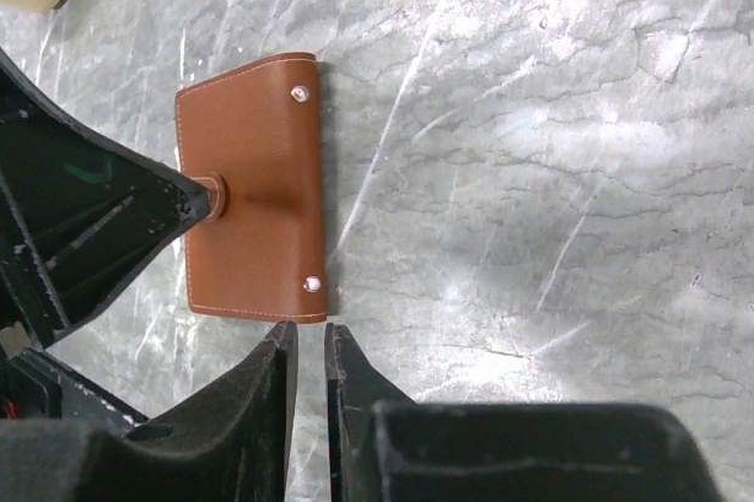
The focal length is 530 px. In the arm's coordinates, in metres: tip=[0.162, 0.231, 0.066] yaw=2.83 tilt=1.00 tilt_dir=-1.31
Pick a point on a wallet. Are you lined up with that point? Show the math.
Wallet: at (247, 113)
Where the gripper would land if lowered straight down: (418, 312)
Offset right in the picture ≈ -0.071 m
Offset up in the picture ≈ 0.076 m
Picture right, in the arm's axes = (cos(yaw), sin(yaw)) = (cos(2.83), sin(2.83)) = (-0.952, 0.307)
Picture up, in the arm's axes = (-sin(yaw), cos(yaw)) = (-0.307, -0.952)
Move = offset right × picture right + offset up × picture up = -0.071 × (-0.952, 0.307) + 0.076 × (-0.307, -0.952) = (0.044, -0.094) m
Goal = tip + move = (0.162, 0.231) + (0.044, -0.094) = (0.206, 0.137) m
Length of the move = √(0.044² + (-0.094)²) = 0.104 m
Lined up (within 0.02 m)? 0.104 ≥ 0.02, so no
